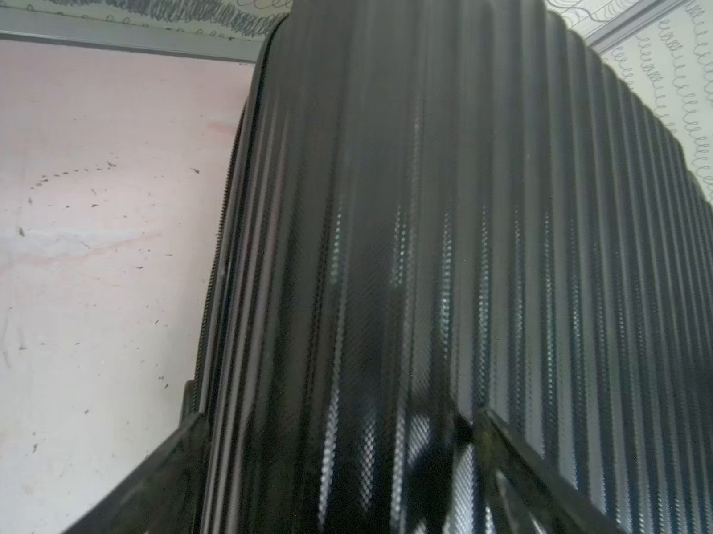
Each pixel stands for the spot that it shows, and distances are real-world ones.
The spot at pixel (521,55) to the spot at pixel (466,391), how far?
140 millimetres
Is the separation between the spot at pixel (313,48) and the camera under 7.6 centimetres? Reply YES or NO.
NO
